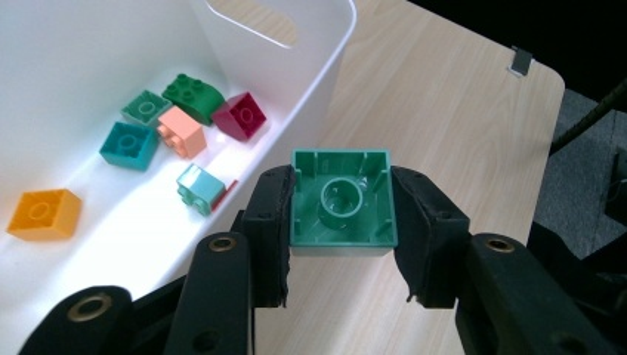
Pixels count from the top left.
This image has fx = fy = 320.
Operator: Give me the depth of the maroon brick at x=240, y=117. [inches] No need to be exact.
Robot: 11 inches, roughly.
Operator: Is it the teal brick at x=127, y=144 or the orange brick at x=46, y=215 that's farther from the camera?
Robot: The more distant is the teal brick.
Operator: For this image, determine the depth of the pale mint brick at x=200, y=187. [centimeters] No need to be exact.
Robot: The pale mint brick at x=200, y=187 sits about 24 centimeters away.
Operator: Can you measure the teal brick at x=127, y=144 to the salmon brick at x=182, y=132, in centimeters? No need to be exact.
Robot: Around 5 centimeters, point to point.
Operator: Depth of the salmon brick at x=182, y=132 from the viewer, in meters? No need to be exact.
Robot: Around 0.26 meters.
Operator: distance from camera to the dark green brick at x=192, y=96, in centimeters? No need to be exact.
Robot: It's roughly 29 centimeters from the lens.
